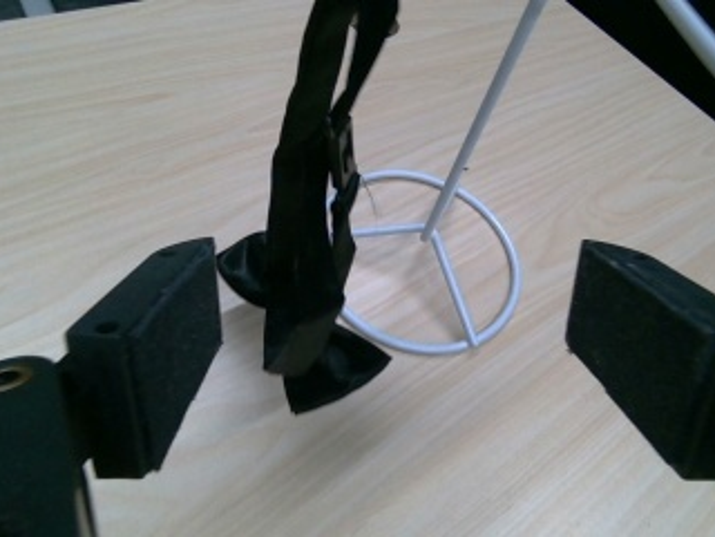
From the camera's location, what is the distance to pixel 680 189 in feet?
1.30

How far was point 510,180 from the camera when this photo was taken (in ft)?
1.20

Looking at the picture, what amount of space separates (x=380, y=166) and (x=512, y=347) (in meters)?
0.15

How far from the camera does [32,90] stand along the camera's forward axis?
33.3 centimetres

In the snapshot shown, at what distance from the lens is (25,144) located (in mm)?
308

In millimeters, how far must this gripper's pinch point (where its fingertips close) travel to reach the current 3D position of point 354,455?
159

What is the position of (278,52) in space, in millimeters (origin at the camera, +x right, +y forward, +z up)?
(-66, 402, 179)

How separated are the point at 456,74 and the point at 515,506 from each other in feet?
1.14

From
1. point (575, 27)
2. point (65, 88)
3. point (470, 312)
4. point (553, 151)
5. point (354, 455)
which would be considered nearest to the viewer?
point (354, 455)

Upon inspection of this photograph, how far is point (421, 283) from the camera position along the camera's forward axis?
0.30 metres

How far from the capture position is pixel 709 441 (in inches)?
2.83

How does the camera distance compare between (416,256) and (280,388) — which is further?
(416,256)

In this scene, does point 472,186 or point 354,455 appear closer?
point 354,455

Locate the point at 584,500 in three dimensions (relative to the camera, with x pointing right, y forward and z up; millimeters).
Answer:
(118, 250, -121)

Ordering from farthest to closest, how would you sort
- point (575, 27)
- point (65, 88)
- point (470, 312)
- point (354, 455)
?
1. point (575, 27)
2. point (65, 88)
3. point (470, 312)
4. point (354, 455)

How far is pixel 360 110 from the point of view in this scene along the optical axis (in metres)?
0.38

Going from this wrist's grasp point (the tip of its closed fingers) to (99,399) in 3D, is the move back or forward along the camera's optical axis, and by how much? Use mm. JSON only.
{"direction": "back", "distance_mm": 41}

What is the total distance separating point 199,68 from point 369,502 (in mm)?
329

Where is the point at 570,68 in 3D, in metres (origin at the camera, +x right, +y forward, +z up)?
(0.206, 0.465, 0.193)

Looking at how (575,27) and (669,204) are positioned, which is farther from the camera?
(575,27)

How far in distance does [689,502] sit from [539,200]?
208mm

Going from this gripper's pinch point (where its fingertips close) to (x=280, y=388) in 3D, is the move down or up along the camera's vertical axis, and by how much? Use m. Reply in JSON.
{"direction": "down", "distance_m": 0.060}

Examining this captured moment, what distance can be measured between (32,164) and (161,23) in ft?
0.56

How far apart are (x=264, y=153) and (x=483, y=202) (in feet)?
0.52

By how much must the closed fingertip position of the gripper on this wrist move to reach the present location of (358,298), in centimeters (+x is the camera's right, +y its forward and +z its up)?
(-1.0, 17.4, -1.6)

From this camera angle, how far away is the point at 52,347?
0.24 m

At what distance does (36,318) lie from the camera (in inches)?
9.86
